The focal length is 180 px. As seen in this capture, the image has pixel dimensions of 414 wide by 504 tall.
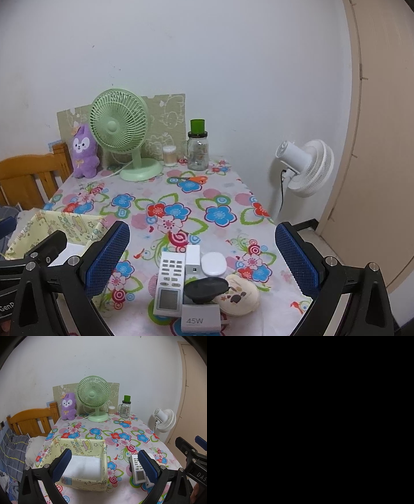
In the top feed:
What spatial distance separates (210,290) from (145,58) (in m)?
0.76

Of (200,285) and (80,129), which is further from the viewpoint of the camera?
(80,129)

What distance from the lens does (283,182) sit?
0.78m

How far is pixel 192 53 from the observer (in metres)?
0.60

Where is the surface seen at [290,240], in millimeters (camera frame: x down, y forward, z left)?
(40, 85, -47)

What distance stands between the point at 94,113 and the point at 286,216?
1.25 meters

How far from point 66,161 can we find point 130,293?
2.218 ft

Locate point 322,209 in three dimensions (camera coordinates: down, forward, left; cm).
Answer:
(33.5, 119.9, -95.3)

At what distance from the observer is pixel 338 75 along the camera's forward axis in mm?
754

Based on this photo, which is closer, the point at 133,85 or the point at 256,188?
the point at 133,85

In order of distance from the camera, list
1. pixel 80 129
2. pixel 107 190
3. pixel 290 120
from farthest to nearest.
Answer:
pixel 290 120
pixel 80 129
pixel 107 190

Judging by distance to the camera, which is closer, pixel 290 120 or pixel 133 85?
pixel 133 85

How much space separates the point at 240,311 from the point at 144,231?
27.4 centimetres

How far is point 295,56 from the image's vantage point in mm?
676

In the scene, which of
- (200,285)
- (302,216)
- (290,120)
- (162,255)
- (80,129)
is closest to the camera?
(200,285)

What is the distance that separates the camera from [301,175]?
722 millimetres

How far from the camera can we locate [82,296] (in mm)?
39

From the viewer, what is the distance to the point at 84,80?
0.54 m

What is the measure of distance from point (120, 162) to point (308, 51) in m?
1.10

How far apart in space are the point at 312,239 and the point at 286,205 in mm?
486

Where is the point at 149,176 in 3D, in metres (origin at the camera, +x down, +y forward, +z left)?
(0.032, 0.609, 0.207)

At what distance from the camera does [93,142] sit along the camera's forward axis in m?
0.60

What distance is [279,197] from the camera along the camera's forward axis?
3.357 ft
